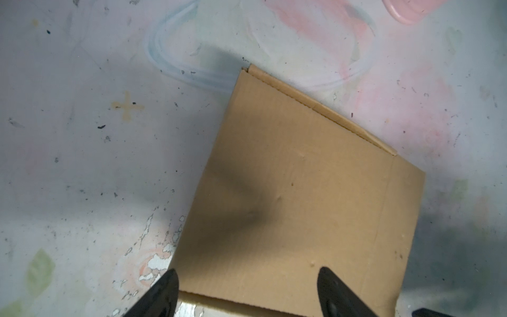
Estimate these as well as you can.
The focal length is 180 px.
The side offset from the fingertips to the cardboard at 307,199 works out to 4.9 cm right.
For the arm to point straight at the cardboard at 307,199, its up/down shift in the gripper's own frame is 0.8 cm up.
The along-axis distance from the fingertips to the cardboard at 307,199 works out to 5.4 cm.
